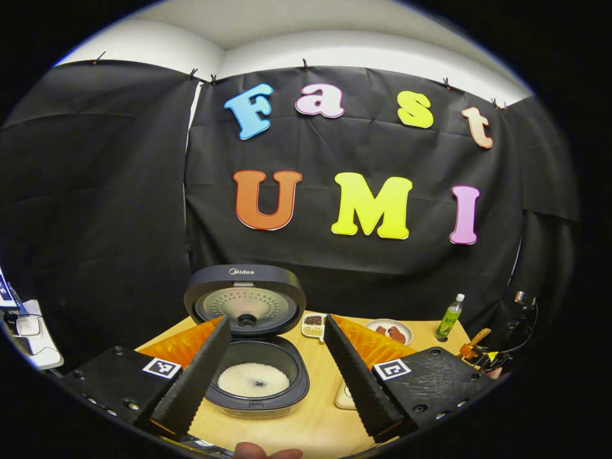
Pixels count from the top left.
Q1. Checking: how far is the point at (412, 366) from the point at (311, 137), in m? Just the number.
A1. 0.971

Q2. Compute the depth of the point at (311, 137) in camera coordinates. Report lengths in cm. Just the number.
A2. 85.9

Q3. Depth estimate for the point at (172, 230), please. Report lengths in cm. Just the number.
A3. 89.7

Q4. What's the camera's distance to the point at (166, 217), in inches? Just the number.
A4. 33.8

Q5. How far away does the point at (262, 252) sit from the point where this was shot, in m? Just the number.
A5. 0.974

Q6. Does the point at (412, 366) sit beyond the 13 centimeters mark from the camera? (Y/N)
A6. N

